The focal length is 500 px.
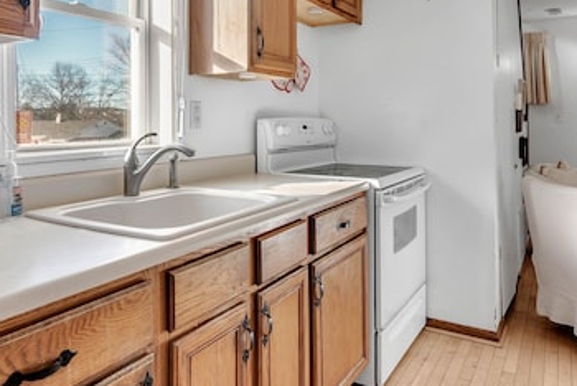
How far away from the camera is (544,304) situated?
9.94ft

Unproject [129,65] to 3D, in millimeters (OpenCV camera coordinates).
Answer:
(-653, -523, 1934)

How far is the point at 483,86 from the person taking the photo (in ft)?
9.07

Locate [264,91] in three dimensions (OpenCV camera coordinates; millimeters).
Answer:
(-133, -550, 2625)

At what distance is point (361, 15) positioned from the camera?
9.88ft

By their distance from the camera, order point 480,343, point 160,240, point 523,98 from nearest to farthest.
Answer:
1. point 160,240
2. point 480,343
3. point 523,98

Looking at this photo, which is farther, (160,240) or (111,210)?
(111,210)

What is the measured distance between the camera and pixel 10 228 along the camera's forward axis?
124 centimetres

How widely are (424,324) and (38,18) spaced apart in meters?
2.64

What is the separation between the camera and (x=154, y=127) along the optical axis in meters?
2.01

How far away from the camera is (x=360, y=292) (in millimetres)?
2270

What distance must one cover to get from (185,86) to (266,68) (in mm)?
357

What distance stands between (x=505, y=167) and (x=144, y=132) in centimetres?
230

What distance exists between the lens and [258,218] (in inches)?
57.4

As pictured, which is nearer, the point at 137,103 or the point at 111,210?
the point at 111,210

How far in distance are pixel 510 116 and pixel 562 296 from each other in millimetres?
1181

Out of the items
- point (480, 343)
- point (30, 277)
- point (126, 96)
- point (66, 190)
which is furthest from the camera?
point (480, 343)

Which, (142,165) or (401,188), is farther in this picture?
(401,188)

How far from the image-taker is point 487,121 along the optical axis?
9.12ft

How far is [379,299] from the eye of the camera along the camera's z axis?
2.39m

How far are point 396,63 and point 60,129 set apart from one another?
202 centimetres

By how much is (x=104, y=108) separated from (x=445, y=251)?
6.82 ft

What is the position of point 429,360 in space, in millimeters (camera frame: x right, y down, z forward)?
(695, 824, 2715)
